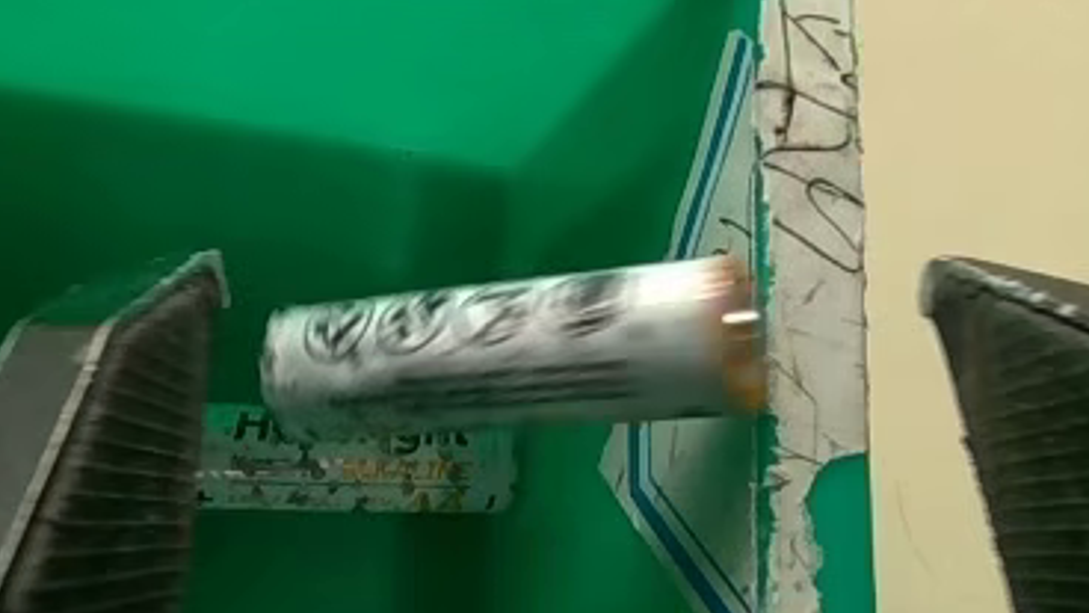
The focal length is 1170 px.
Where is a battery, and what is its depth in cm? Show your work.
Pixel: (622, 344)
Edge pixels: (507, 284), (516, 422)
Apparent span = √((516 - 507)² + (422 - 284)²) = 138 px
Physical span ≈ 1.4 cm
Depth = focal length · physical span / apparent span = 1170 · 1.4 / 138 = 11.9 cm
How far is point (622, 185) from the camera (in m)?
0.15
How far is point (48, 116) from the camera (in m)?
0.18
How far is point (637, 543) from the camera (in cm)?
12.9
